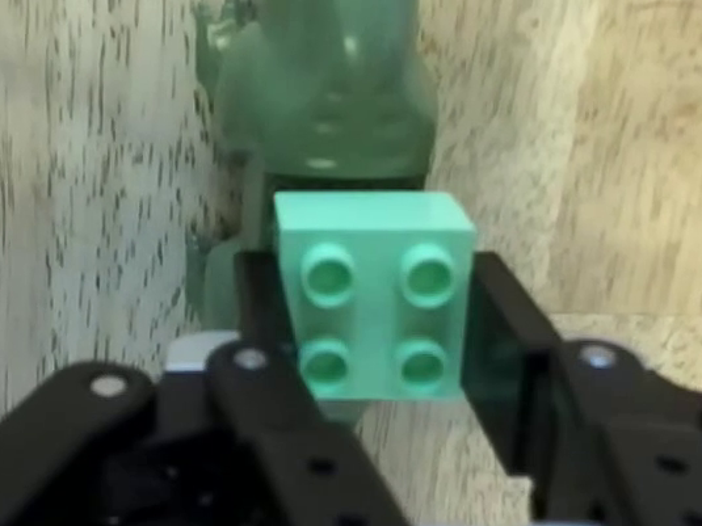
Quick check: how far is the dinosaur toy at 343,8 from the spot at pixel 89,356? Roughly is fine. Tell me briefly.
Best guess: 12 cm.

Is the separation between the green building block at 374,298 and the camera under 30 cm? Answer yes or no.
yes

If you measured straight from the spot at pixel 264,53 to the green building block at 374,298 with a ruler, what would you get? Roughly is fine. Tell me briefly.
The distance is about 5 cm.

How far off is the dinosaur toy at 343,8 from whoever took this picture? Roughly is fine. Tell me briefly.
17 cm.

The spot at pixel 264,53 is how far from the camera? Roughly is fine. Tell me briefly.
Depth: 18 cm.

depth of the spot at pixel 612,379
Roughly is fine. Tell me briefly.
Depth: 13 cm.

